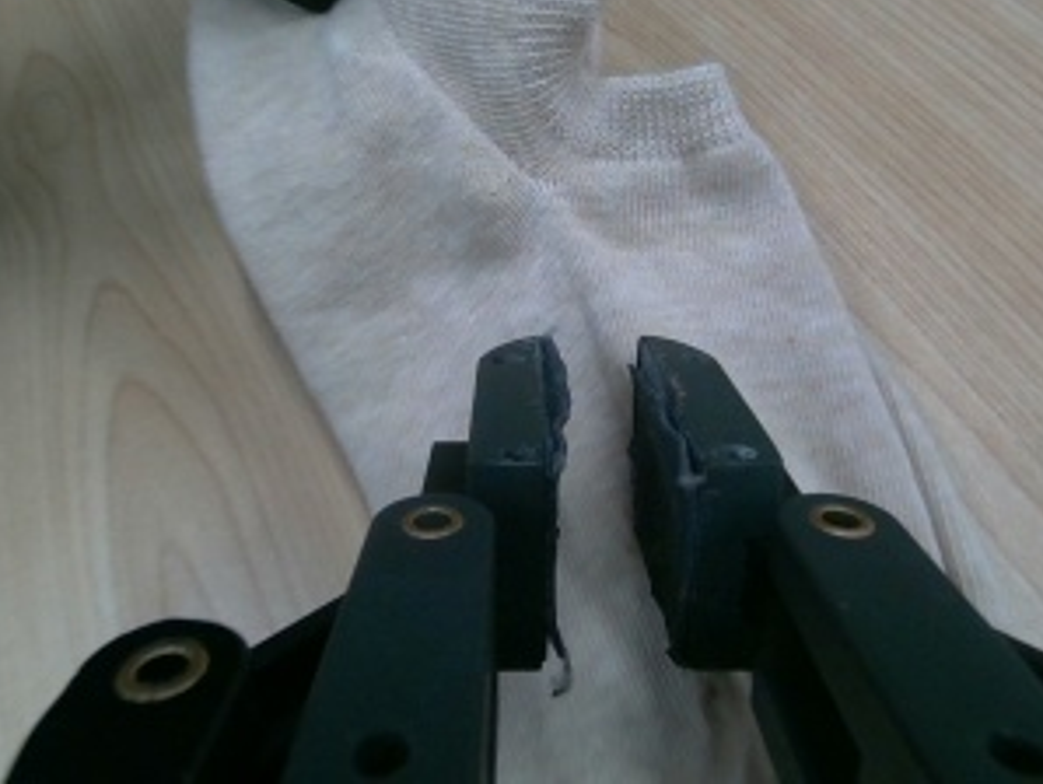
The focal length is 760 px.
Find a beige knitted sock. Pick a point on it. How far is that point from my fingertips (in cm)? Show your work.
Where the fingertips would meet: at (590, 407), depth ≈ 11.2 cm
Beige knitted sock: at (477, 197), depth ≈ 13.4 cm
Forward = object depth - fingertip depth = 13.4 - 11.2 = 2.2 cm
Right of the fingertips ≈ -1.8 cm
Down from the fingertips ≈ -3.6 cm
Straight-line distance = sqrt(forward^2 + right^2 + down^2) = sqrt(2.2^2 + (-1.8)^2 + (-3.6)^2) = 4.6 cm
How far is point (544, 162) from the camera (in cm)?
14.2
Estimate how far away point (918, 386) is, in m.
0.125
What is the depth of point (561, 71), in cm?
13.9
